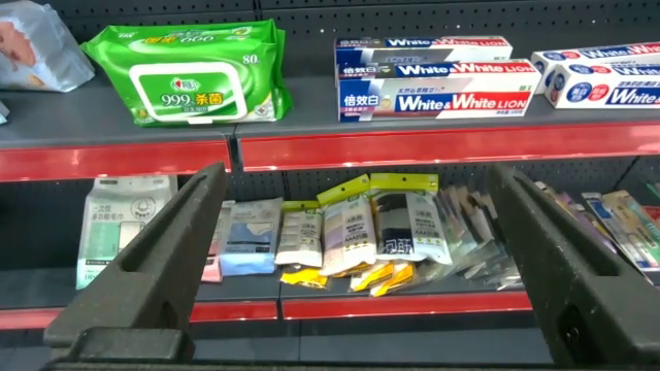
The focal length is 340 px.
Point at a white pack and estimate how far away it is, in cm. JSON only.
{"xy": [127, 199], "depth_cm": 74.4}
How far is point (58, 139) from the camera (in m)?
0.426
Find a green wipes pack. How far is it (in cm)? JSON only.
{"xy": [196, 72], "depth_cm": 36.5}
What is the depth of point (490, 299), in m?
0.665
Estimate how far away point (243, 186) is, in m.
0.835
